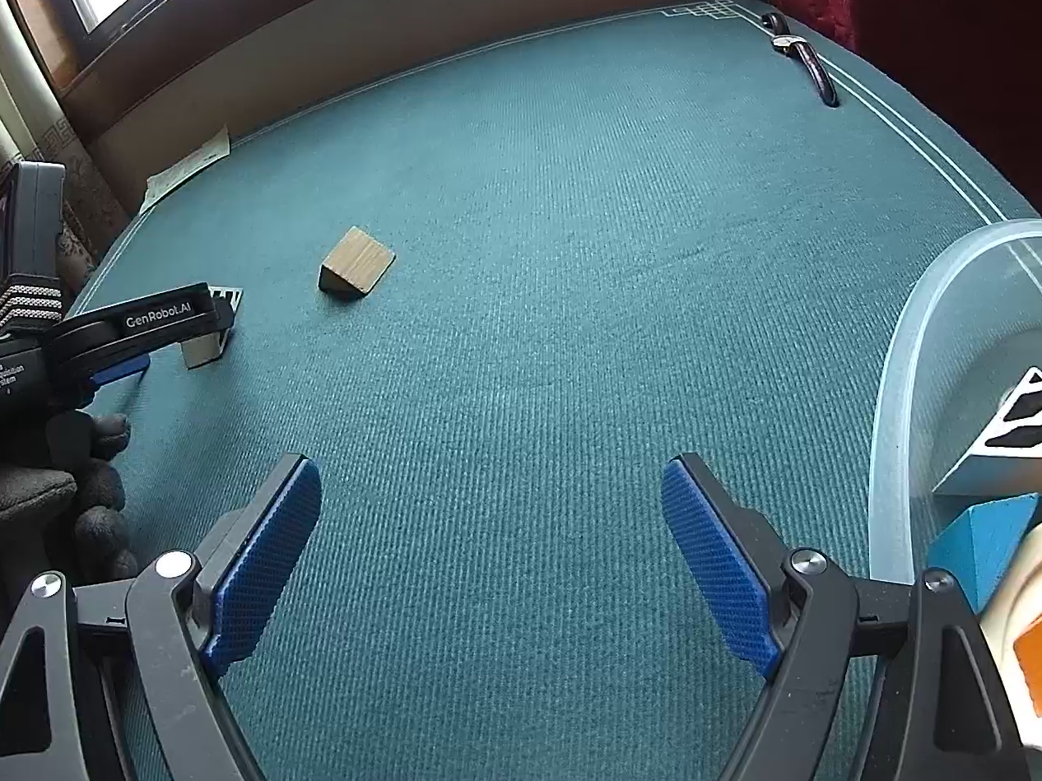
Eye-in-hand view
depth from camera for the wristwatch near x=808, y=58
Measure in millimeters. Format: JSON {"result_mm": 259}
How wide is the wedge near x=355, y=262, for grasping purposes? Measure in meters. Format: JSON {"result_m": 0.037}
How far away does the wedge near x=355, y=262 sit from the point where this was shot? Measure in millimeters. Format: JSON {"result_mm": 250}
